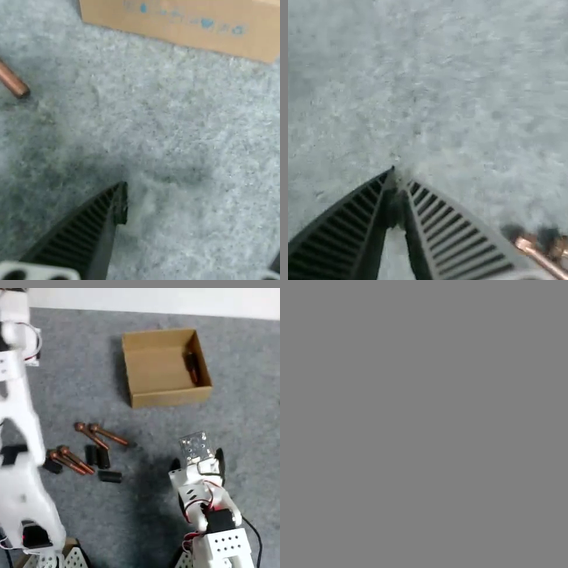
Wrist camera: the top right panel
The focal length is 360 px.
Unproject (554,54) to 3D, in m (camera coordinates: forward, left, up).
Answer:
(0.292, -0.101, 0.068)

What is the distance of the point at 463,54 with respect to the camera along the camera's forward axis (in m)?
0.30

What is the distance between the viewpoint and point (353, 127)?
30.7cm

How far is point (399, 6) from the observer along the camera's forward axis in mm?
311

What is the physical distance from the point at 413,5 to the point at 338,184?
0.538ft

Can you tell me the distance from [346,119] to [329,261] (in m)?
0.23

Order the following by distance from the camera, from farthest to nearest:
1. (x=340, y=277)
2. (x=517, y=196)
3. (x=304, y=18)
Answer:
(x=304, y=18) > (x=517, y=196) > (x=340, y=277)

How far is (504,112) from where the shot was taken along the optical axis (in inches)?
11.53

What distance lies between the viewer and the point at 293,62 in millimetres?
318

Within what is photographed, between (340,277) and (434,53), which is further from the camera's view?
(434,53)

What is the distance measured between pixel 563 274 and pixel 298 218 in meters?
0.21

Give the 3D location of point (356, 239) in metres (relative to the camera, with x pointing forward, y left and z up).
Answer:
(0.099, 0.019, -0.027)

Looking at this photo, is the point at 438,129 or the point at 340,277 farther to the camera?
the point at 438,129

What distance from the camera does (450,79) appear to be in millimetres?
300

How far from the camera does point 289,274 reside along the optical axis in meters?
0.09

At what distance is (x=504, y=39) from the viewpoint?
0.978 feet

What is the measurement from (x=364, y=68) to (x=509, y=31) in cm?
12.5

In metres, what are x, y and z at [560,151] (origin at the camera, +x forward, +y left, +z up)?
(0.286, -0.102, -0.009)

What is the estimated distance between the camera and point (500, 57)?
297 millimetres

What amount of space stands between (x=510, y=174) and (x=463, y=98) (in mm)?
71

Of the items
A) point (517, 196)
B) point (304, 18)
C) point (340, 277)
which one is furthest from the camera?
point (304, 18)

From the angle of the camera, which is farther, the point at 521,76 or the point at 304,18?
the point at 304,18

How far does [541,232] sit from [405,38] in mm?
190
